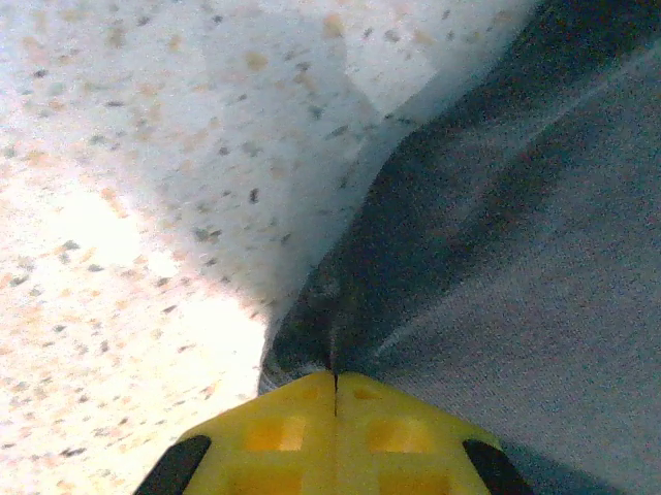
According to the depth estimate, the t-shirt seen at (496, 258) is 4.0 in from the camera.
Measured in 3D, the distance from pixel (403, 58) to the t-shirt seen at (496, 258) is 2.1 in.
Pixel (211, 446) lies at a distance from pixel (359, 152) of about 2.6 in.
